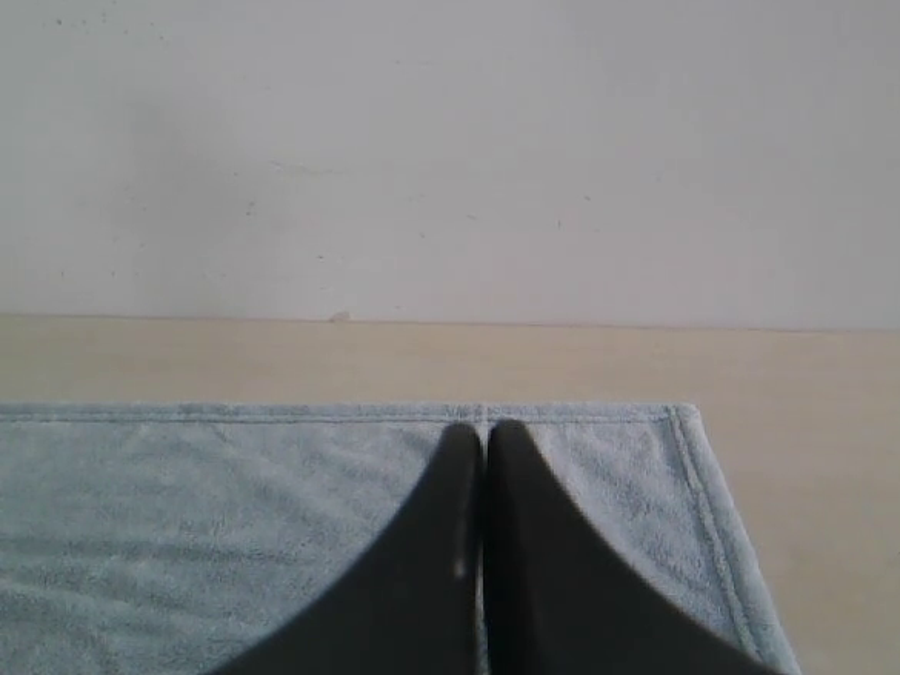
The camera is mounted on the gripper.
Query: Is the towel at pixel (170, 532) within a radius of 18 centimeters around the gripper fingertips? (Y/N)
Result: N
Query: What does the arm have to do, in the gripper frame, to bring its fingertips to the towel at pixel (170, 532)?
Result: left 18.0 centimeters, then down 22.2 centimeters, then forward 26.1 centimeters
